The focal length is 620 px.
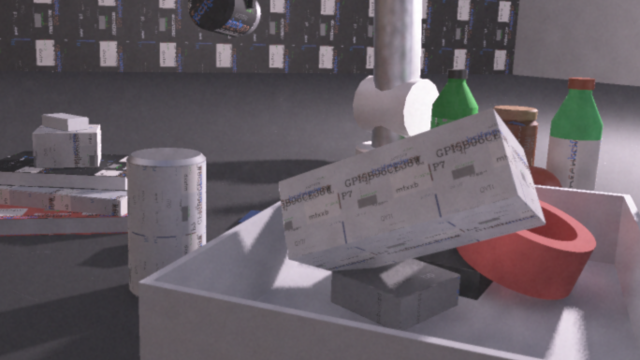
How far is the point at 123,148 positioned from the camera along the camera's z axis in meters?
1.20

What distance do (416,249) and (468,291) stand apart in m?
0.09

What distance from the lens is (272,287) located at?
55.1 centimetres

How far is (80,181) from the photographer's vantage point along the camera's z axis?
0.72 meters

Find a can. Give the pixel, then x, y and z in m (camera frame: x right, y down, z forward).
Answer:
[164,208], at (-0.125, 0.023, 0.493)

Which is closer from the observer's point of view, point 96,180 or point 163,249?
point 163,249

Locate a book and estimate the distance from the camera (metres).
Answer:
(54, 178), 0.719 metres

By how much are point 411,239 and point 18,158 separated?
1.880ft

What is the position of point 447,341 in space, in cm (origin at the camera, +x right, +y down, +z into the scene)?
(6.3, 8.0, 31.2)

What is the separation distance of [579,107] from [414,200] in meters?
0.43

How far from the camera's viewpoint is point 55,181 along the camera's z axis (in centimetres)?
72.0

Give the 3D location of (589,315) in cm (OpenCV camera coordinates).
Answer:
(22.1, 11.1, 52.5)

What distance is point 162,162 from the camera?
48.7 centimetres

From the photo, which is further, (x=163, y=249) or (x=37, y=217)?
(x=37, y=217)

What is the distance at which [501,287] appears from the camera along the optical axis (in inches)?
22.65

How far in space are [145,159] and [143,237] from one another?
0.06 m

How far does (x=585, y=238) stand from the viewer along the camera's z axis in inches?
21.43

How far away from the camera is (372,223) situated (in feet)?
1.44

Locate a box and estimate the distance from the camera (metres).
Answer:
(396, 293), 0.480 metres

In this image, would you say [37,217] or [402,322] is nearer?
[402,322]
